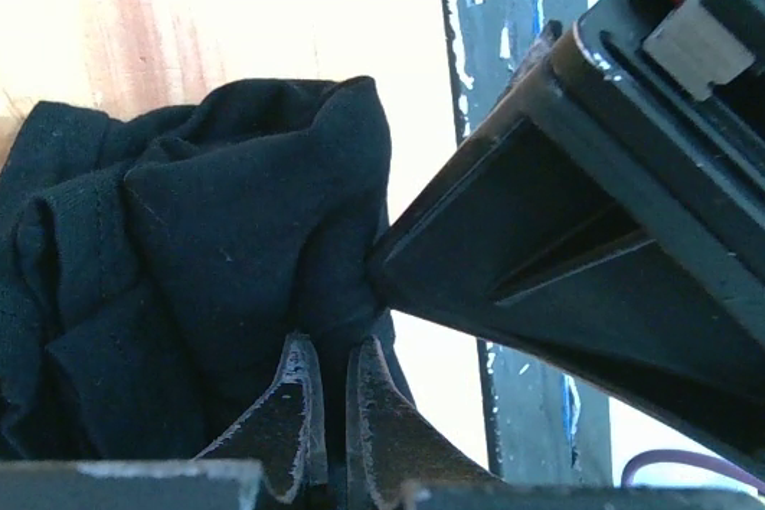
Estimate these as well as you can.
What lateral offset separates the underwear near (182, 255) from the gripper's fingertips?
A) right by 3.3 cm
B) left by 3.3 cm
B

